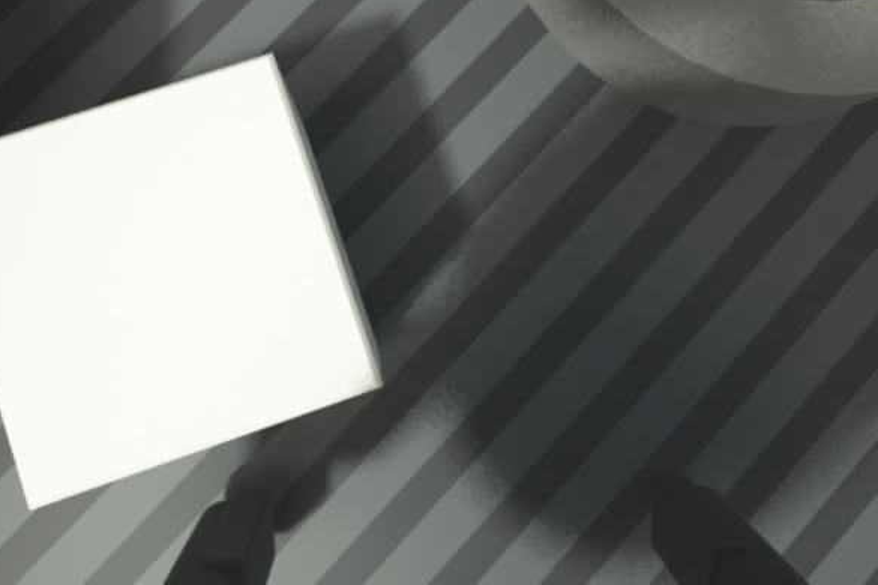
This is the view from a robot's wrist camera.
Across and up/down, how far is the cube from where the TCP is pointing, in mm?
43 millimeters left; 50 millimeters up
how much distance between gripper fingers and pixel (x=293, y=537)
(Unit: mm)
34 millimeters
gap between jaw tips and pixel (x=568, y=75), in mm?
90 millimeters
